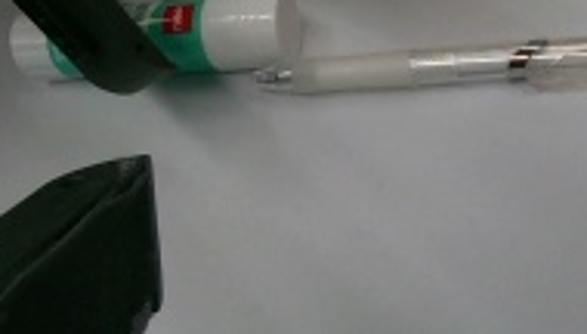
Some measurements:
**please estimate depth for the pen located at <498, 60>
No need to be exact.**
0.19 metres.

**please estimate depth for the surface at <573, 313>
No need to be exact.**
0.15 metres.

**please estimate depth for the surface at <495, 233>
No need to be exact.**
0.17 metres.

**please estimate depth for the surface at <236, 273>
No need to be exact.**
0.19 metres.

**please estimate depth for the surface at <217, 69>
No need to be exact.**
0.23 metres.

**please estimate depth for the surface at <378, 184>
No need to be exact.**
0.19 metres.

